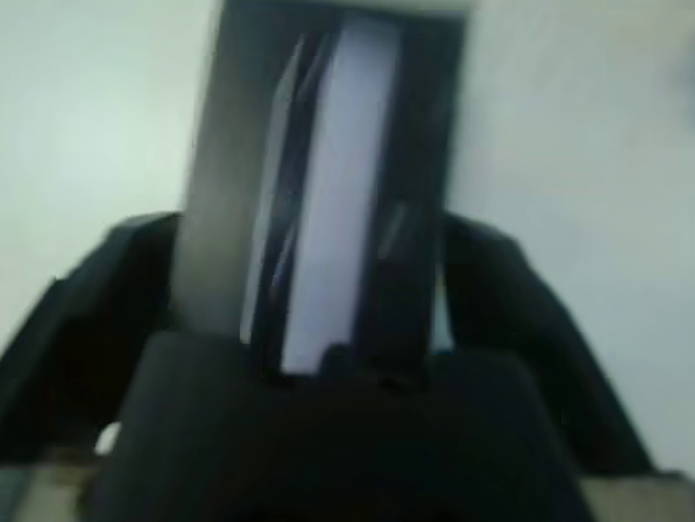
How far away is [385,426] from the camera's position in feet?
0.161

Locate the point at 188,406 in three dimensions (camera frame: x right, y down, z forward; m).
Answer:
(-0.018, 0.017, 0.048)

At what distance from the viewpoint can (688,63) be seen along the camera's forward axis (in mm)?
122

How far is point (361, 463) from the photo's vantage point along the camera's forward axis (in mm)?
45

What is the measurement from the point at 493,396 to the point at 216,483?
34 millimetres

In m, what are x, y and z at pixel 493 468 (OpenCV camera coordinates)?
(0.016, 0.022, 0.047)

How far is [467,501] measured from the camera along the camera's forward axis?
0.044 metres

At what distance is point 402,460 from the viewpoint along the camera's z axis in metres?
0.046

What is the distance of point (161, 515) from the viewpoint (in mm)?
39

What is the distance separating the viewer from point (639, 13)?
0.395 feet

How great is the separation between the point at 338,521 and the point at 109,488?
0.91 inches

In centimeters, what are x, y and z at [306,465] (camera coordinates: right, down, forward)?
(-0.4, 2.2, 4.4)

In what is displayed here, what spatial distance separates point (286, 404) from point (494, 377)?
27 mm

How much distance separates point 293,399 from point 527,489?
2.7 cm

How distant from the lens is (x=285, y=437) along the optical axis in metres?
0.046

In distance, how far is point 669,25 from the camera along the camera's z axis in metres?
0.121
